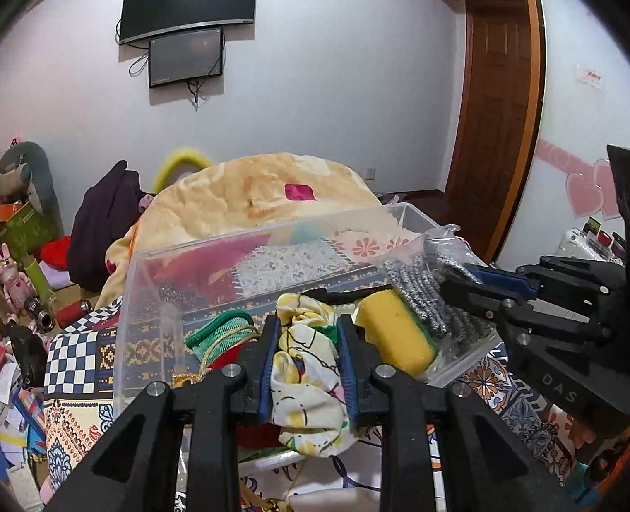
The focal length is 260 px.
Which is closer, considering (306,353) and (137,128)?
(306,353)

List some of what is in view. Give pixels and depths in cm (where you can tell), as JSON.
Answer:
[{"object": "wooden door", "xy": [496, 94], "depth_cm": 129.0}, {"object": "orange blanket", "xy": [269, 194], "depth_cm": 66.8}, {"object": "yellow sponge", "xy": [393, 335], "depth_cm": 14.5}, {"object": "clear plastic bin", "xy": [153, 256]}]

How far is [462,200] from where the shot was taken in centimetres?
199.5

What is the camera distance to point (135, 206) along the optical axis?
0.636m

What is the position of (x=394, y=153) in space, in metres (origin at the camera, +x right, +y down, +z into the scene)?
(0.624, -0.803, 1.811)

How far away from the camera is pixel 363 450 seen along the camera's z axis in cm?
13.0

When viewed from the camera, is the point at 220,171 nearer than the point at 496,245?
Yes

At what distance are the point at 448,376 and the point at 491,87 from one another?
2.276 metres

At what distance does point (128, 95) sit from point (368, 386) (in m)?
1.568

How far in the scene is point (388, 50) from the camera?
127.0 cm

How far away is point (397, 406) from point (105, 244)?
0.745 m

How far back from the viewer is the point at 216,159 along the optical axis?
4.353 feet

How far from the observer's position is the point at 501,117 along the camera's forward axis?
1340 millimetres

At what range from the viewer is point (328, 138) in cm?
153.7

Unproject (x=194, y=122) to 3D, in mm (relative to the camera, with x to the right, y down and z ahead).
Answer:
(-656, -737, 1145)

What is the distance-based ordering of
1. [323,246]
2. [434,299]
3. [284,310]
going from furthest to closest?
[323,246]
[434,299]
[284,310]

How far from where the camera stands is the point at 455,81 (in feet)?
5.203

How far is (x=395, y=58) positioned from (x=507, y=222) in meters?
1.317
